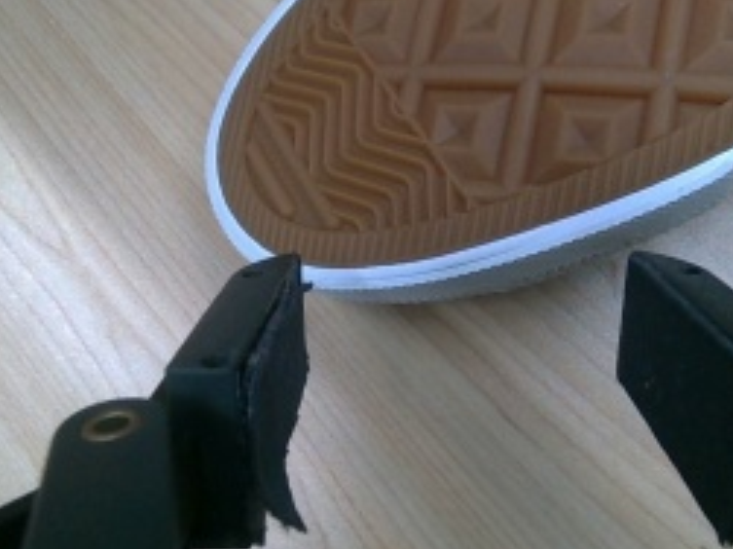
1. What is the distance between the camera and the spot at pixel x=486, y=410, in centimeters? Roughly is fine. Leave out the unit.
16
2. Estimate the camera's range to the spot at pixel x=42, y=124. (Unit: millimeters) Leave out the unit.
183
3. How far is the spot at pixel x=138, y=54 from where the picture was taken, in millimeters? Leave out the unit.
186
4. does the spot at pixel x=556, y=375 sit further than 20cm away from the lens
No
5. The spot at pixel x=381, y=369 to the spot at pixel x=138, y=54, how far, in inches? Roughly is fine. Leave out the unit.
5
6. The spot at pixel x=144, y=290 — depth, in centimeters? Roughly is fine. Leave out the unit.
17
